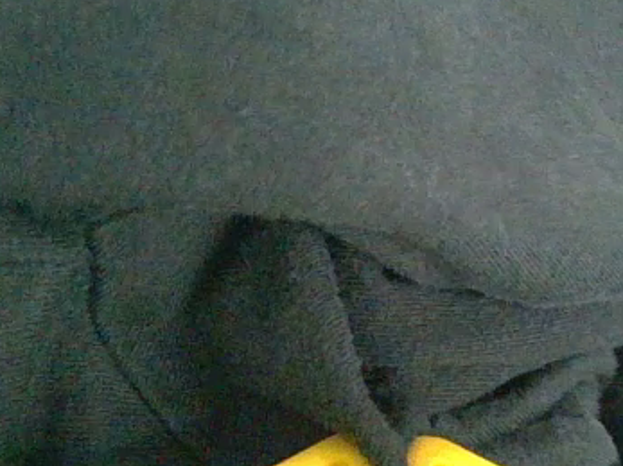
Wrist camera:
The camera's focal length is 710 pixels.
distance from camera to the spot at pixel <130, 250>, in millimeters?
approximately 89 mm
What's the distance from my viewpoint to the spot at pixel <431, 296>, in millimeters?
approximately 98 mm
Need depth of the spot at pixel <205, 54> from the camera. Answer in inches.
approximately 3.3 in
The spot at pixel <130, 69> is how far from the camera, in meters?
approximately 0.083 m
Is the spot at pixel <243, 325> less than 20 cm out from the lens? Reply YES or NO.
YES
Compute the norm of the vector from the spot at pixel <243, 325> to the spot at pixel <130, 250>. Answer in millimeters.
approximately 17 mm
